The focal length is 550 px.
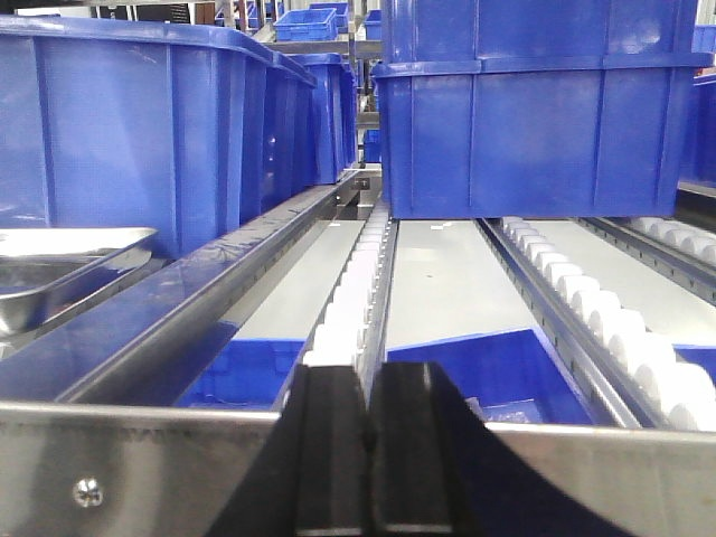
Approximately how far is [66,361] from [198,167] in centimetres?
24.8

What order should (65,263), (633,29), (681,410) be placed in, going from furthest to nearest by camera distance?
(633,29), (65,263), (681,410)

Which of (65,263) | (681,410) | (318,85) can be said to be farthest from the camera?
(318,85)

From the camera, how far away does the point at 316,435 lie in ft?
0.293

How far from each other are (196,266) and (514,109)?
1.351 ft

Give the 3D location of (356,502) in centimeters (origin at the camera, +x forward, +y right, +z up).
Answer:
(7.3, 0.0, -3.4)

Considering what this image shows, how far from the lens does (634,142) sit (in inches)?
23.63

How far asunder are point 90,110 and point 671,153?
57.3cm

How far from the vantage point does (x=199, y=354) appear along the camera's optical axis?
27.8 cm

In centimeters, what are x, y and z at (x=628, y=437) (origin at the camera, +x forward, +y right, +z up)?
(13.6, 6.6, -4.6)

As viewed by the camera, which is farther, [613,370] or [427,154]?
[427,154]

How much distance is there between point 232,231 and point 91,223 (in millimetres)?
106

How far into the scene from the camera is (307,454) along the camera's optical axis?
0.084 m

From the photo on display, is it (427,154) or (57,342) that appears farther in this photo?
(427,154)

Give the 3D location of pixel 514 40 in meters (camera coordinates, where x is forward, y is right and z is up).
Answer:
(0.591, 0.166, 0.224)

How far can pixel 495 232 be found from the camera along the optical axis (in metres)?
0.609

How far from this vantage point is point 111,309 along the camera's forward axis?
0.857ft

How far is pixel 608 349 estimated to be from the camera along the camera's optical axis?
11.45 inches

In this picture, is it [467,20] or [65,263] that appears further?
[467,20]

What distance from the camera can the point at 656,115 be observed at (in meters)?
0.590

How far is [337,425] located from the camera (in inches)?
3.61

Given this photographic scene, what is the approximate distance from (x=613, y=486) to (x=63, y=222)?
421 mm
